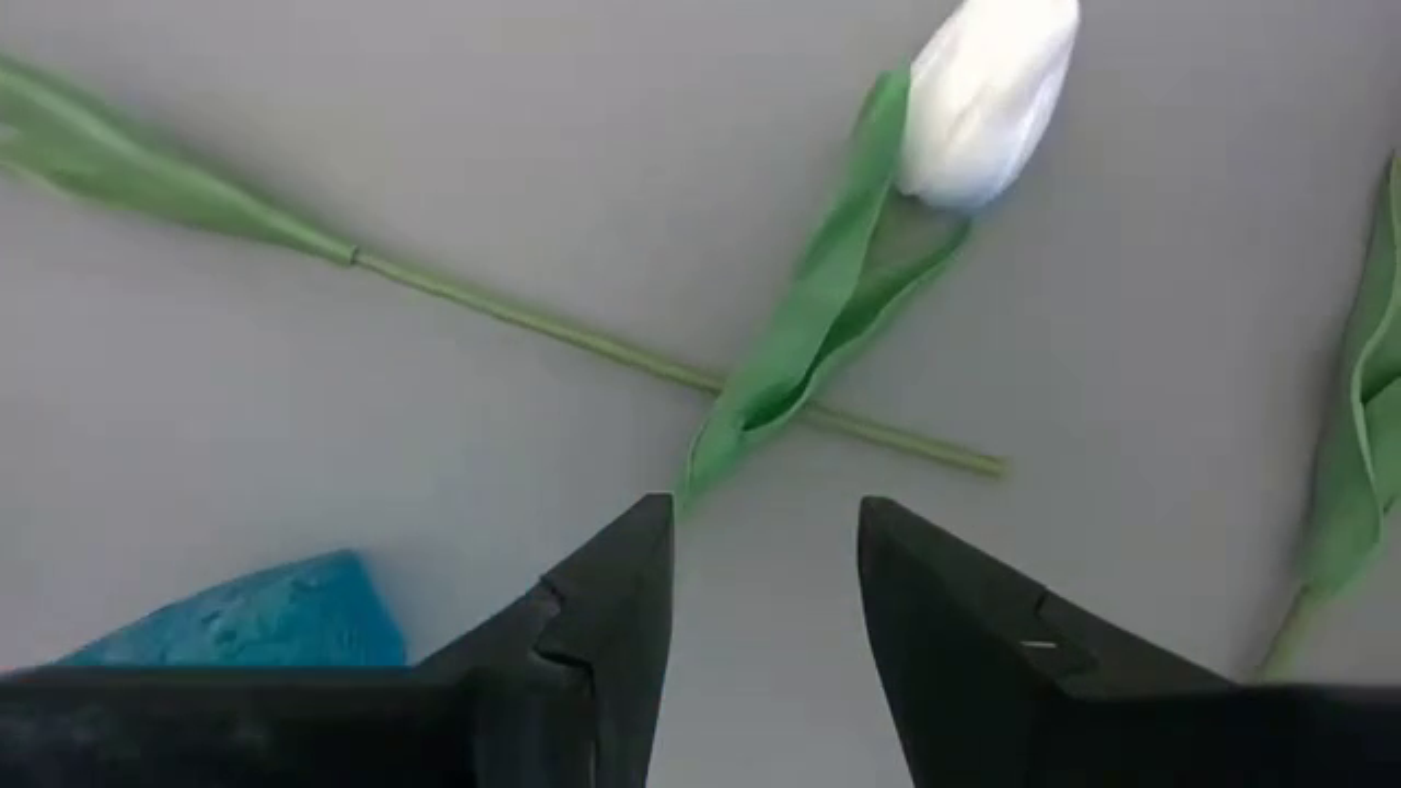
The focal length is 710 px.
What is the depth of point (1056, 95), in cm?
13.8
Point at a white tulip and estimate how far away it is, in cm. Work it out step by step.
Pixel: (990, 93)
Opposite edges: (912, 80), (1052, 115)
Apparent size = sqrt((1052 - 912)**2 + (115 - 80)**2) = 144 px
Real size ~ 2.8 cm
Distance = focal length * real size / apparent size = 710 * 2.8 / 144 = 13.8 cm
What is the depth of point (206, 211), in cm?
17.3
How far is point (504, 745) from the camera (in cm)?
3.7
